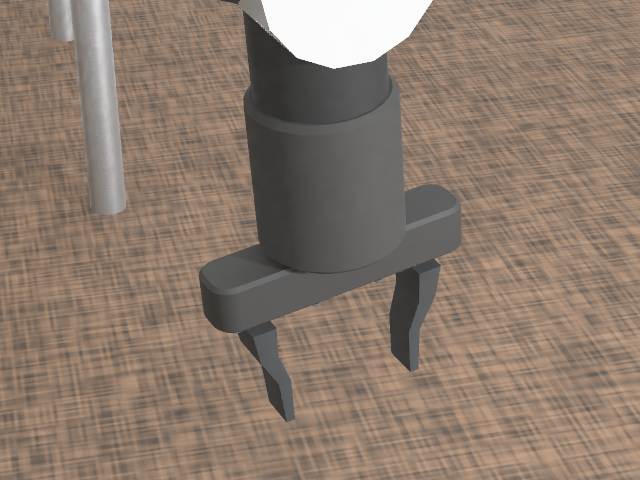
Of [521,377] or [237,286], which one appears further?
[521,377]

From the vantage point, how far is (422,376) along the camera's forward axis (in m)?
1.023

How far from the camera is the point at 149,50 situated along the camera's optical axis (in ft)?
5.027

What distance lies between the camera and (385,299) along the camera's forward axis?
1.110 m

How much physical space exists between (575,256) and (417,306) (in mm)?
395

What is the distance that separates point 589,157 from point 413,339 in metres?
0.546

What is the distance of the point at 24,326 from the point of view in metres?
1.087

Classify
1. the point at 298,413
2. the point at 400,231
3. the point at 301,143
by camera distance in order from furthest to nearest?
the point at 298,413 > the point at 400,231 > the point at 301,143

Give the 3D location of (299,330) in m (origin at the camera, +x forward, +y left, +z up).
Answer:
(1.076, 0.014, -0.061)

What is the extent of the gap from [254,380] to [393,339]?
8.85 inches

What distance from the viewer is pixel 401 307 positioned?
0.801m

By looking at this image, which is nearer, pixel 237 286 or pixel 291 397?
pixel 237 286

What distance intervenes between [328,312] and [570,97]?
42.3 cm

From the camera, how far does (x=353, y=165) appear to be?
69.5cm

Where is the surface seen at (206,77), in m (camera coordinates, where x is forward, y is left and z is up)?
(1.470, 0.105, 0.150)

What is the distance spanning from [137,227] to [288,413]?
45.6 cm

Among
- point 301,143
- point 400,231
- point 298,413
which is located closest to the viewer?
point 301,143

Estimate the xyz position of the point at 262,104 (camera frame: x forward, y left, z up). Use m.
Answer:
(0.694, 0.025, 0.059)

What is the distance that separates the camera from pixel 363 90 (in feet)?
2.245

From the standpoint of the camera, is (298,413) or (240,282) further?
(298,413)

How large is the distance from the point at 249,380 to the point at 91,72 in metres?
0.289

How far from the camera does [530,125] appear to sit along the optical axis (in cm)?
136.2

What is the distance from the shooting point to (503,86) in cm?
143.8
